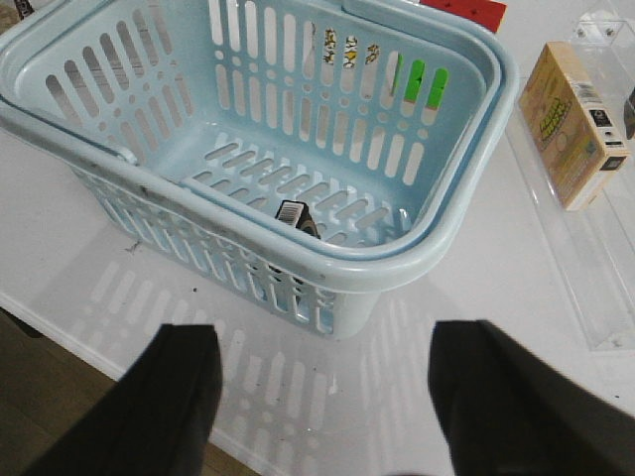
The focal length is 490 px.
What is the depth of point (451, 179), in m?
0.27
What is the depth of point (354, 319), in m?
0.36
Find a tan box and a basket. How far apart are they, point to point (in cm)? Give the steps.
Tan box: at (573, 124), depth ≈ 46.2 cm
Basket: at (436, 228), depth ≈ 25.3 cm
Offset in the image plane ≈ 20.5 cm
Depth offset = 46.2 - 25.3 = 20.9 cm
Total distance = √(offset in the image plane² + depth offset²) = √(20.5² + 20.9²) = 29.3 cm
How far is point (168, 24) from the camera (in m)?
0.43
